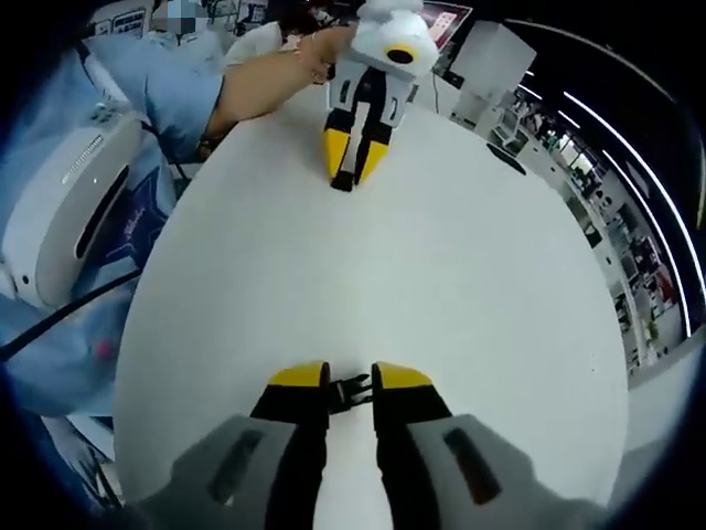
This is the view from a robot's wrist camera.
Give the depth of pixel (305,117) relative to the camera. No need to be exact.
11 in
Which object lies further away from the lens, pixel (364,195) or pixel (547,245)?
pixel (547,245)
Please tell me whether pixel (325,286) or pixel (395,372) is farther from the camera.
pixel (325,286)
In this image, which is closer: pixel (341,201) or pixel (183,353)?
pixel (183,353)
Pixel (183,353) and pixel (305,117): distance? No need to be exact.
13 in
In three-dimensional space, how far apart are pixel (547,245) and pixel (364,195)? No need to be exact.
15 in
